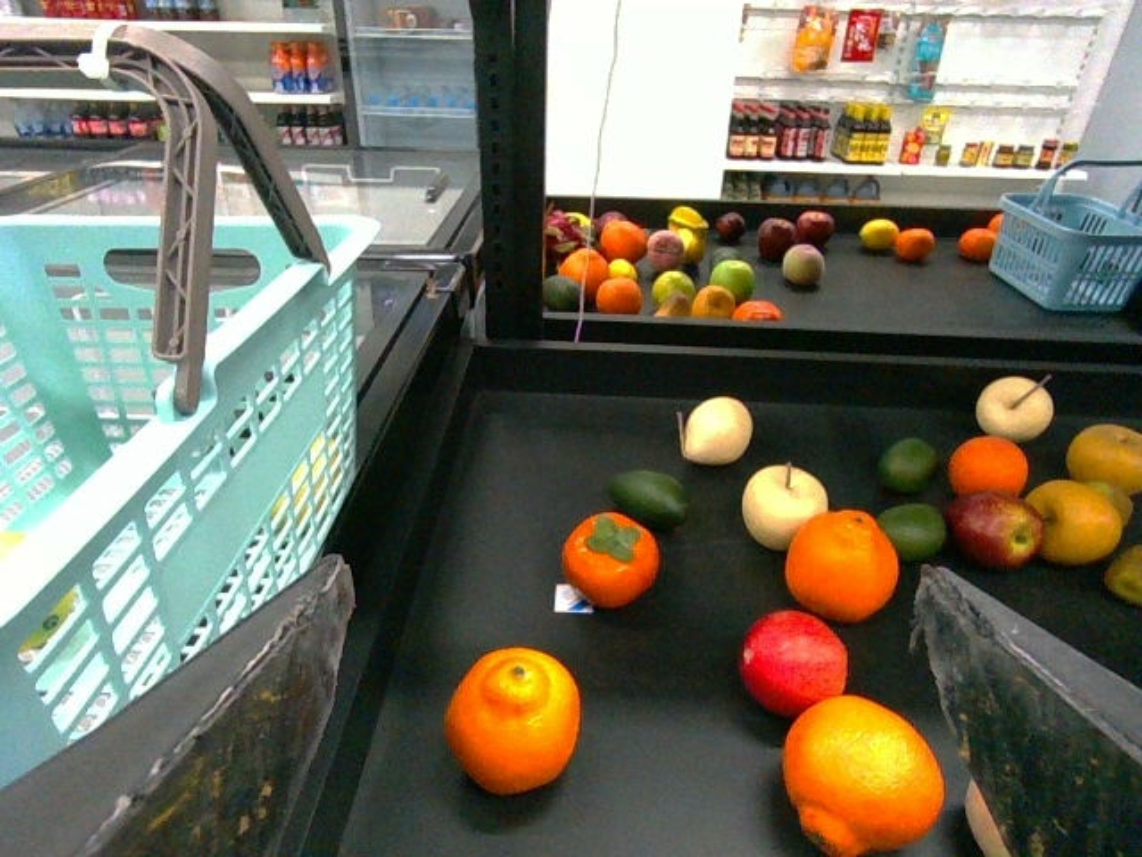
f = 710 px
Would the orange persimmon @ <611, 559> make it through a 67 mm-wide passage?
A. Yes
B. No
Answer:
B. No
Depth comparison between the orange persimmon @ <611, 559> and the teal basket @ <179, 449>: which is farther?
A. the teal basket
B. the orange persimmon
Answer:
B. the orange persimmon
